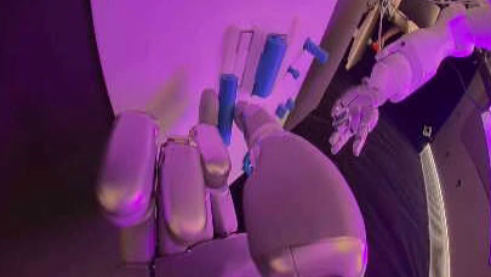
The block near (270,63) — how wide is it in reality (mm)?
roughly 25mm
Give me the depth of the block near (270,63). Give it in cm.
Roughly 16.9cm.
